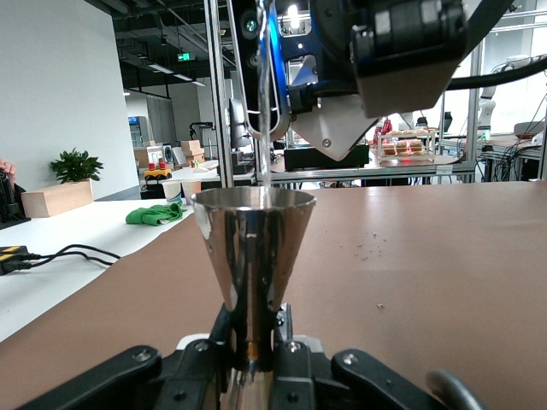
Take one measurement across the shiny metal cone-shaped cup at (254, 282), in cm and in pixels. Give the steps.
Real size ≈ 7.1 cm
Opposite edges: (254, 187), (254, 370)
Size in pixels = 370 − 187 = 183 px
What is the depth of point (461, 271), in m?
0.518
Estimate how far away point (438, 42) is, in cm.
13.0
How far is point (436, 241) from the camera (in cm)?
65.2
